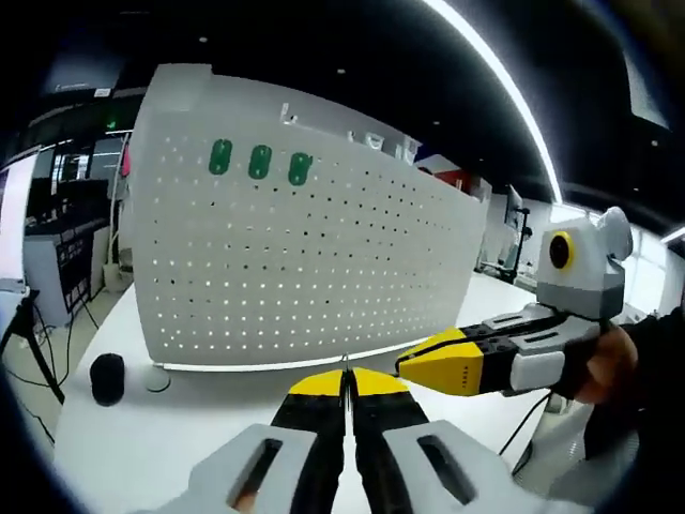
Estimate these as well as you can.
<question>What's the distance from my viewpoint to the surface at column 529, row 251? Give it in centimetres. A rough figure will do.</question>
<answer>419 cm</answer>
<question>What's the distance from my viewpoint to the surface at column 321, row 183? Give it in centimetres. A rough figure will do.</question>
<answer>29 cm</answer>
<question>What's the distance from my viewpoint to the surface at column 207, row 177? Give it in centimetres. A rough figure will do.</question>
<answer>22 cm</answer>
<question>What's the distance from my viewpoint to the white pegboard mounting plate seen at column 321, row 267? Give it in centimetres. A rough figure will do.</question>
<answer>33 cm</answer>
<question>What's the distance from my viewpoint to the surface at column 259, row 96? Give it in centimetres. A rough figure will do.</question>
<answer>213 cm</answer>
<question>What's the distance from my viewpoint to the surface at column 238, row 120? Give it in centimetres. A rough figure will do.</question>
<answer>22 cm</answer>
